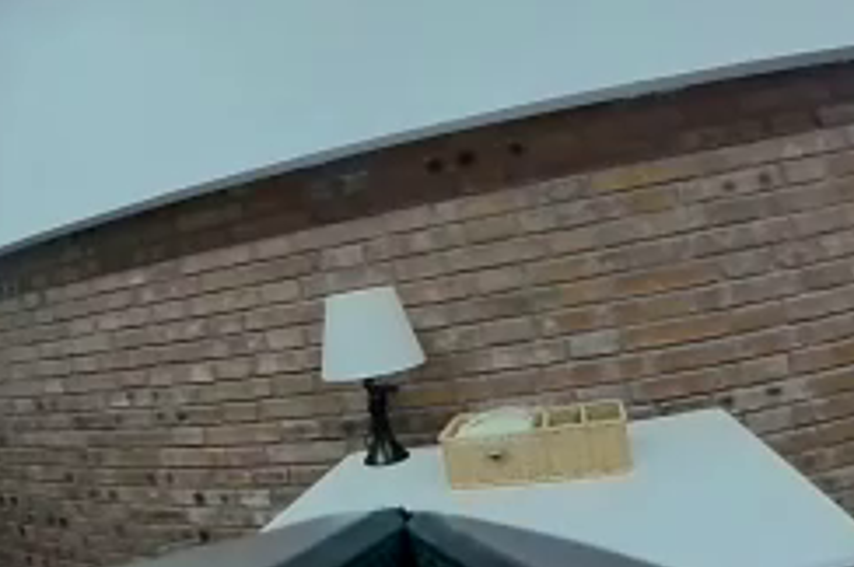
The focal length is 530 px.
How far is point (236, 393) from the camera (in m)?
1.328
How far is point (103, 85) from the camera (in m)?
1.307
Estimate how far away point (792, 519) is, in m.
0.503
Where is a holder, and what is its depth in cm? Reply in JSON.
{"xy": [540, 442], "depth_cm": 80.6}
